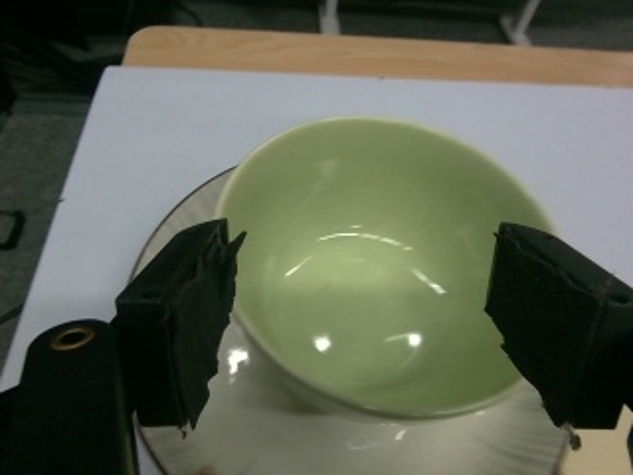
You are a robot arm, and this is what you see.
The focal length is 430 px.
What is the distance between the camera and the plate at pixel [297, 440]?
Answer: 16.4 centimeters
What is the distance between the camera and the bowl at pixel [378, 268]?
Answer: 21.4 centimeters
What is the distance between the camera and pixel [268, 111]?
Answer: 28.9 centimeters
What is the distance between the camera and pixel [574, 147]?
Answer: 30.2 centimeters
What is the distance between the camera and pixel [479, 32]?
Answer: 165.9 centimeters
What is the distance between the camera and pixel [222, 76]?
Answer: 30.8 centimeters
